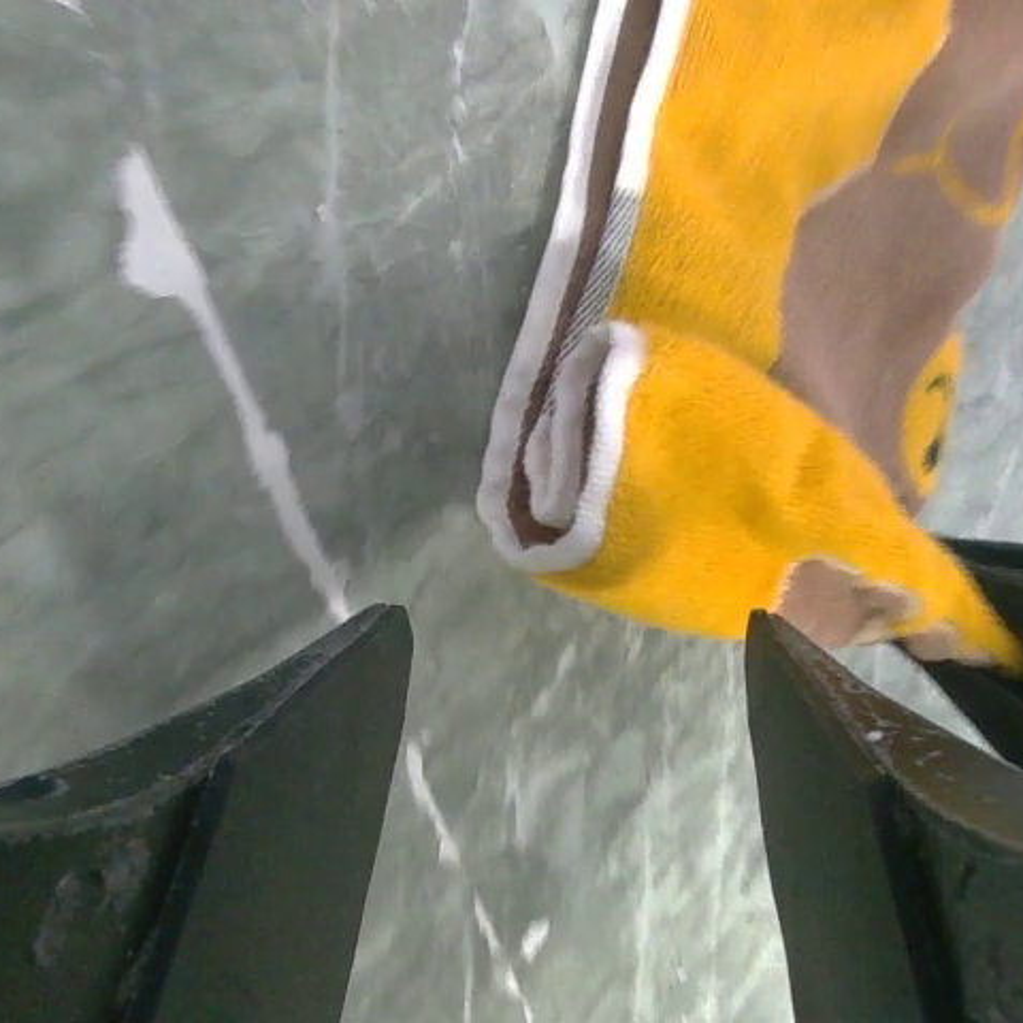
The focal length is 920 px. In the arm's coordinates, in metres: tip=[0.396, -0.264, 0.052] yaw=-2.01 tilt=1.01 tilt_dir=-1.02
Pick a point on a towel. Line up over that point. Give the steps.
Towel: at (806, 137)
Going straight down, the gripper lands at: (441, 588)
Offset right in the image ≈ 0.082 m
Offset up in the image ≈ 0.097 m
Image right, in the arm's axes = (cos(yaw), sin(yaw)) = (cos(-2.01), sin(-2.01)) = (-0.425, -0.905)
Image up, in the arm's axes = (-sin(yaw), cos(yaw)) = (0.905, -0.425)
Move = offset right × image right + offset up × image up = 0.082 × (-0.425, -0.905) + 0.097 × (0.905, -0.425) = (0.053, -0.115) m
Goal = tip + move = (0.396, -0.264) + (0.053, -0.115) = (0.449, -0.379) m
Distance to move = √(0.053² + (-0.115)²) = 0.127 m
Lined up to begin with (within 0.02 m)? 0.127 ≥ 0.02, so no
